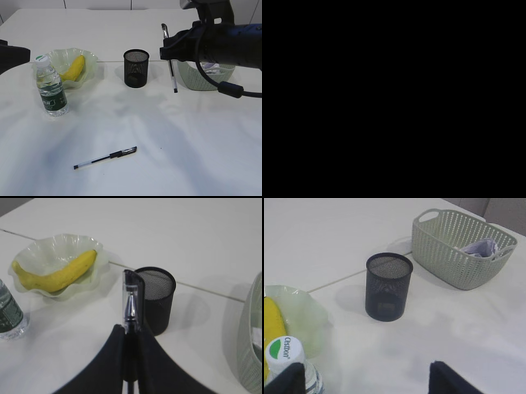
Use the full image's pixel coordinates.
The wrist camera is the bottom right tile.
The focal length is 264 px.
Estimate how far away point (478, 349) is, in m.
0.462
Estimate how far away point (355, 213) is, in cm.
84.4
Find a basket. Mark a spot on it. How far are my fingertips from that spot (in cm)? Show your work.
Where the fingertips would meet: pixel (367, 380), depth ≈ 12.0 cm
Basket: pixel (448, 250), depth ≈ 54.1 cm
Forward = object depth - fingertip depth = 54.1 - 12.0 = 42.1 cm
Right of the fingertips ≈ 17.3 cm
Down from the fingertips ≈ -15.5 cm
Total distance = sqrt(forward^2 + right^2 + down^2) = sqrt(42.1^2 + 17.3^2 + (-15.5)^2) = 48.1 cm
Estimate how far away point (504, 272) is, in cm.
63.6
